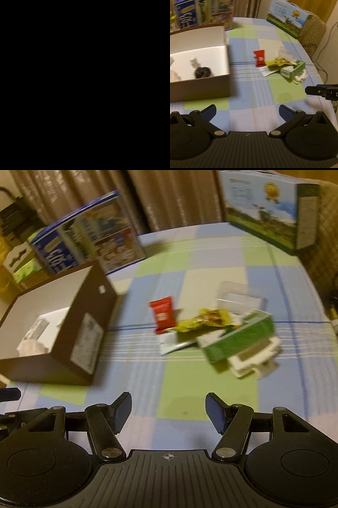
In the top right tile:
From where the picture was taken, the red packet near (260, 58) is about 36.2 cm away.
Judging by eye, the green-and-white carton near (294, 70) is 32.7 cm from the camera.
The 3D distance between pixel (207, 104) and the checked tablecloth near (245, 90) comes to 12.6 cm.
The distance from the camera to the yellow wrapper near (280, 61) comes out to 35.8 cm.
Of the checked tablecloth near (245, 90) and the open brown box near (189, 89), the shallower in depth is the open brown box.
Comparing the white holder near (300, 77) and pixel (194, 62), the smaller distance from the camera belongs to pixel (194, 62).
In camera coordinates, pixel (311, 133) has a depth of 5.4 cm.
